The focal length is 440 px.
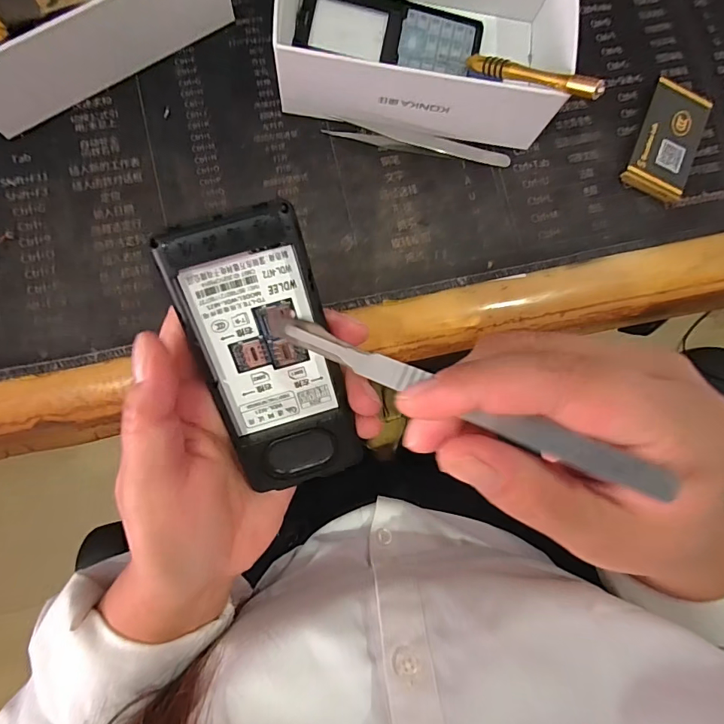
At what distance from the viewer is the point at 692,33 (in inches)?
13.05

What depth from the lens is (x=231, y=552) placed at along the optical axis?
20.2 cm

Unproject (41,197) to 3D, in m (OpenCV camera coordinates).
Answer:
(-0.203, -0.104, 0.276)

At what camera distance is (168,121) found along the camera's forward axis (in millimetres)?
285

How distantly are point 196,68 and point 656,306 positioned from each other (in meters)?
0.364

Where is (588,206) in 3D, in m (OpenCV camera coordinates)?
(0.162, -0.112, 0.313)

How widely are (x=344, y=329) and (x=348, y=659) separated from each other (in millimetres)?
151

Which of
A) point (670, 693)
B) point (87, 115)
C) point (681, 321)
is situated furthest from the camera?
point (681, 321)

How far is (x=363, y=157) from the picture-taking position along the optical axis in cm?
29.7

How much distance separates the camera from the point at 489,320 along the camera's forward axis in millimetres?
301

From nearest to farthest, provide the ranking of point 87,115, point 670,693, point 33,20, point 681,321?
1. point 670,693
2. point 33,20
3. point 87,115
4. point 681,321

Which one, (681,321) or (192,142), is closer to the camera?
(192,142)

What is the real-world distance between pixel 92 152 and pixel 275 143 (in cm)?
11.5

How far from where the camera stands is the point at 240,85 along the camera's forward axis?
29.3 centimetres

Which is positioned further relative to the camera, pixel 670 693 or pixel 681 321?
pixel 681 321

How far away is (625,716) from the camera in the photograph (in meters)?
0.172

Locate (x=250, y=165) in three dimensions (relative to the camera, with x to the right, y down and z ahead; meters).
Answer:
(-0.074, -0.130, 0.288)

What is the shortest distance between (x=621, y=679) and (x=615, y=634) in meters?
0.017

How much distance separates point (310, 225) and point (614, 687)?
0.932 ft

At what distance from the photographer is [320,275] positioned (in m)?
0.285

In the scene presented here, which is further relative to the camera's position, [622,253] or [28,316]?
[622,253]

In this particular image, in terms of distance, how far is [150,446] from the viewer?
0.163 metres

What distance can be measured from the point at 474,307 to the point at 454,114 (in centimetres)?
12.3
